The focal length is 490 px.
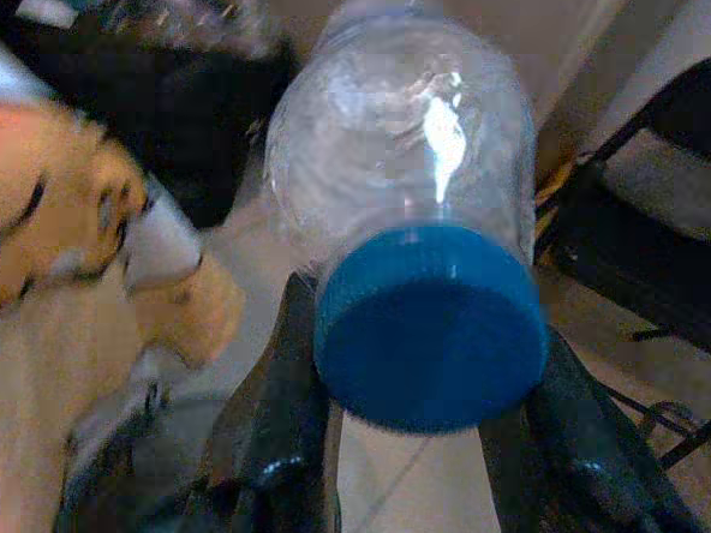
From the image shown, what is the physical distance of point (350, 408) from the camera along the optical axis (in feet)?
0.222

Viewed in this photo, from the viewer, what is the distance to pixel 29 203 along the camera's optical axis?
0.863 ft

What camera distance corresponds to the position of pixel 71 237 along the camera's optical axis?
297 millimetres

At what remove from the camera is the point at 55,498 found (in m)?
0.317

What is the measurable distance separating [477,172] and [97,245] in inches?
11.82

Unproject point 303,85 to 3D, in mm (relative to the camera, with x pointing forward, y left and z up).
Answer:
(99, 10, 36)

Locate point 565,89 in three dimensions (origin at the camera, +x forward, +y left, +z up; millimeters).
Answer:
(667, -289, 245)

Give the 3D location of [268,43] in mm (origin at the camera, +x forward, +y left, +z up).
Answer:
(892, 157, 404)

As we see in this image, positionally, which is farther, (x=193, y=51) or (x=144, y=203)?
(x=193, y=51)

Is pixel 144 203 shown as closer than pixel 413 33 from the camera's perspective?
No

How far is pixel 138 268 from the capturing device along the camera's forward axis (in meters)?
0.386

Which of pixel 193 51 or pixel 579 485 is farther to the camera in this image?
pixel 193 51

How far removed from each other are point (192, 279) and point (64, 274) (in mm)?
139

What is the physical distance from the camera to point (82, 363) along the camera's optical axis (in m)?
0.334

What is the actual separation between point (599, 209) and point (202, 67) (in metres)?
0.688

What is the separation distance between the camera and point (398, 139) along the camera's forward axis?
0.085 metres

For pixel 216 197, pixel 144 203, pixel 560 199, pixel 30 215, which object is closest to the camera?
pixel 30 215

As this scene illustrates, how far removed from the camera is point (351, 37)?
10.0cm

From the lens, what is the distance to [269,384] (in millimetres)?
66

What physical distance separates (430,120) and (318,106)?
0.88 inches

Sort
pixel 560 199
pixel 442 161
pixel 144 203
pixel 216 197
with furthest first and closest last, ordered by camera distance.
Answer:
pixel 216 197
pixel 560 199
pixel 144 203
pixel 442 161

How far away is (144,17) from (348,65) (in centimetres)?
92.1

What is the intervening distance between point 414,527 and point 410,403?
0.722m
